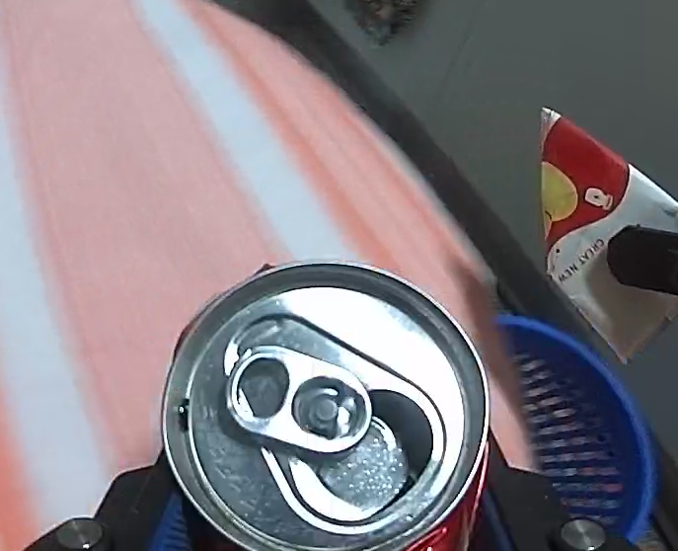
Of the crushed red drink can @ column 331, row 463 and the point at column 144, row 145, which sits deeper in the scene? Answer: The point at column 144, row 145 is further.
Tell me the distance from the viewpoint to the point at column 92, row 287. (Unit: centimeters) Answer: About 20.2 centimeters.
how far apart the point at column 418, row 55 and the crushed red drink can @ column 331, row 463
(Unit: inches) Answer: ~34.9 inches
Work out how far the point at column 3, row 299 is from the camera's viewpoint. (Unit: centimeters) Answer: It's 18.8 centimeters away.
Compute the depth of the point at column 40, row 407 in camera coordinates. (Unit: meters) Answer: I'd say 0.170 meters.
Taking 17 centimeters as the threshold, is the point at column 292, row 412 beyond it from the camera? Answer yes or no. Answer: No
